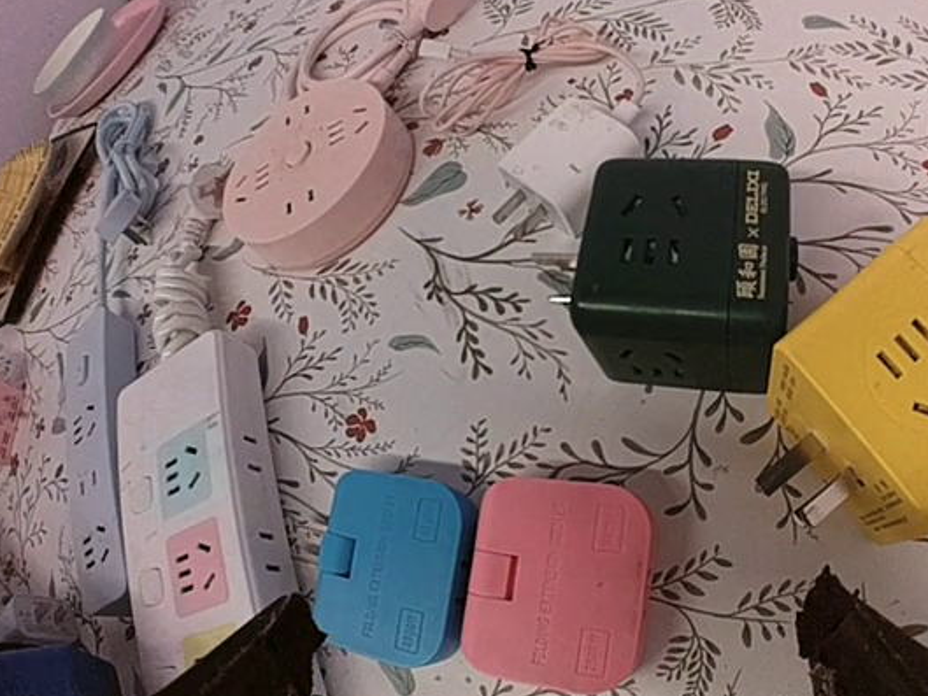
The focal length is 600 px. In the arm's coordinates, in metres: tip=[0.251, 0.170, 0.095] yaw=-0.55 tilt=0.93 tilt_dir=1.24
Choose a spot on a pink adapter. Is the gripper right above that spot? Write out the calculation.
Pink adapter: pixel (555, 619)
Where the gripper would land: (631, 615)
Gap right in the picture ≈ -0.023 m
Gap up in the picture ≈ -0.001 m
Picture right, in the arm's axes = (cos(yaw), sin(yaw)) = (cos(-0.55), sin(-0.55)) = (0.853, -0.523)
Picture up, in the arm's axes = (-sin(yaw), cos(yaw)) = (0.523, 0.853)
Move = gap right · picture right + gap up · picture up = -0.023 · (0.853, -0.523) + (-0.001) · (0.523, 0.853) = (-0.020, 0.011) m
New position = tip + move = (0.251, 0.170) + (-0.020, 0.011) = (0.231, 0.181) m
Distance to move = √((-0.020)² + 0.011²) = 0.023 m
Lined up (within 0.02 m)? 0.023 ≥ 0.02, so no
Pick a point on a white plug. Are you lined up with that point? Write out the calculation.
White plug: pixel (551, 167)
Where the gripper would land: (631, 615)
Gap right in the picture ≈ -0.017 m
Gap up in the picture ≈ 0.152 m
Picture right, in the arm's axes = (cos(yaw), sin(yaw)) = (cos(-0.55), sin(-0.55)) = (0.853, -0.523)
Picture up, in the arm's axes = (-sin(yaw), cos(yaw)) = (0.523, 0.853)
Move = gap right · picture right + gap up · picture up = -0.017 · (0.853, -0.523) + 0.152 · (0.523, 0.853) = (0.065, 0.139) m
New position = tip + move = (0.251, 0.170) + (0.065, 0.139) = (0.316, 0.309) m
Distance to move = √(0.065² + 0.139²) = 0.153 m
Lined up (within 0.02 m)? 0.153 ≥ 0.02, so no
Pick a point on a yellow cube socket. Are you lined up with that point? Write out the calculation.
Yellow cube socket: pixel (921, 374)
Where the gripper would land: (631, 615)
Gap right in the picture ≈ 0.079 m
Gap up in the picture ≈ 0.046 m
Picture right, in the arm's axes = (cos(yaw), sin(yaw)) = (cos(-0.55), sin(-0.55)) = (0.853, -0.523)
Picture up, in the arm's axes = (-sin(yaw), cos(yaw)) = (0.523, 0.853)
Move = gap right · picture right + gap up · picture up = 0.079 · (0.853, -0.523) + 0.046 · (0.523, 0.853) = (0.091, -0.002) m
New position = tip + move = (0.251, 0.170) + (0.091, -0.002) = (0.342, 0.168) m
Distance to move = √(0.091² + (-0.002)²) = 0.091 m
Lined up (within 0.02 m)? 0.091 ≥ 0.02, so no
